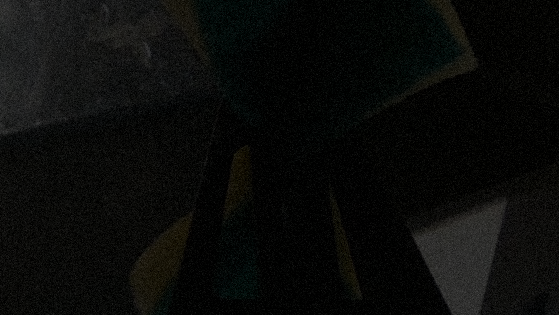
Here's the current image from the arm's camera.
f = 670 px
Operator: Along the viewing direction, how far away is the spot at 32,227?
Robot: About 15.3 inches.
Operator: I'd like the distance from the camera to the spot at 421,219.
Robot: About 15.9 inches.
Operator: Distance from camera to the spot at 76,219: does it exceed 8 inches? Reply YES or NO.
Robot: YES.
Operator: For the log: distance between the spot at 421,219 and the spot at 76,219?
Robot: About 8.1 inches.
